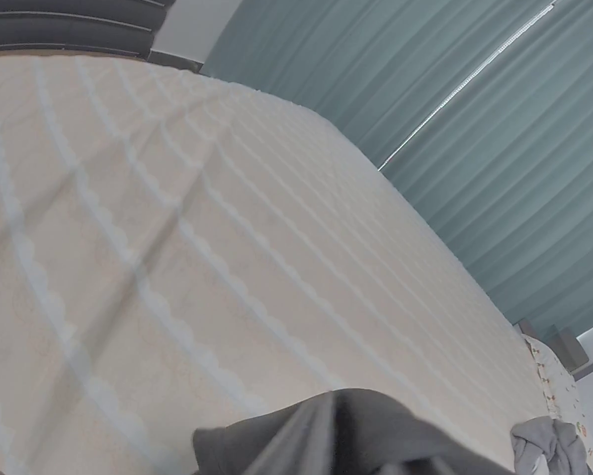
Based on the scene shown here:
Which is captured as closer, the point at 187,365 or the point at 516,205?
the point at 187,365

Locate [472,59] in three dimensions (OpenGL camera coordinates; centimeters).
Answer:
(86.1, 97.3, -101.5)

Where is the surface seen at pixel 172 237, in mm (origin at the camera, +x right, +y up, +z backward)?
(-122, 1, -249)

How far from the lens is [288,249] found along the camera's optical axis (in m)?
0.345

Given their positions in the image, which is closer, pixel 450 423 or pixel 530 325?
pixel 450 423

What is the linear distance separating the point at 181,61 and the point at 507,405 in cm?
259.9

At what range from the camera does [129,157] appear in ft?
0.926

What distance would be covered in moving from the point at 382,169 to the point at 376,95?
0.427m

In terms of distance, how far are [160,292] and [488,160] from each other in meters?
1.508

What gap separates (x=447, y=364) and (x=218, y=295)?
41.0 centimetres

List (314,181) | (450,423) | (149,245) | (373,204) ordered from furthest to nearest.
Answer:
1. (373,204)
2. (314,181)
3. (450,423)
4. (149,245)

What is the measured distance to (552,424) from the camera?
0.996ft

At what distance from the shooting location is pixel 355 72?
4.436ft

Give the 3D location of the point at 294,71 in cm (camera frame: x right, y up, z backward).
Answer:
(-5.1, 106.4, -153.5)

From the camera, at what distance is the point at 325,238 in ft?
1.382

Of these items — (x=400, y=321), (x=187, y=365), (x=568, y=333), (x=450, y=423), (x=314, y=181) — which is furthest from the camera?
(x=568, y=333)

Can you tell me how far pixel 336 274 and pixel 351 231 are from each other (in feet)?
0.523

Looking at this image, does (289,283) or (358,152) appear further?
(358,152)

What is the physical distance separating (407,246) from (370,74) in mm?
1160

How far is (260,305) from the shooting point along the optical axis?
255mm

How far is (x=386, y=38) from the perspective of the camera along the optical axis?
121.0 cm

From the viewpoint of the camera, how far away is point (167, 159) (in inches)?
12.59

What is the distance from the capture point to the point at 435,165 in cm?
126.6
